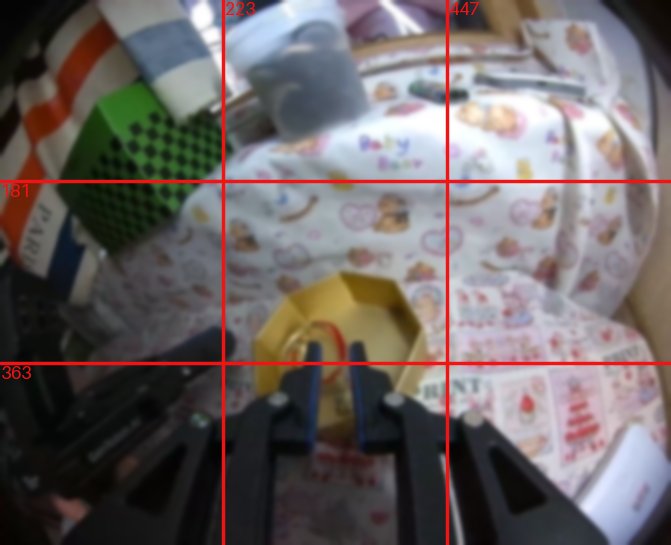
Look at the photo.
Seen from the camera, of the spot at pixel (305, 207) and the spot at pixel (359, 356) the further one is the spot at pixel (305, 207).
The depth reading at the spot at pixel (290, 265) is 239 mm.
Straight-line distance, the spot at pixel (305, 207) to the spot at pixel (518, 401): 209 mm.
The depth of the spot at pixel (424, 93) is 150 mm.
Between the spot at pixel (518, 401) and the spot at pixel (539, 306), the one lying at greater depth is the spot at pixel (539, 306).
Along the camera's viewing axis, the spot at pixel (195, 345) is 131 mm out.
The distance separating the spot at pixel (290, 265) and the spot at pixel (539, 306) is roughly 227 mm.
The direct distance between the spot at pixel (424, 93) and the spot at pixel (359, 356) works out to 192 mm.
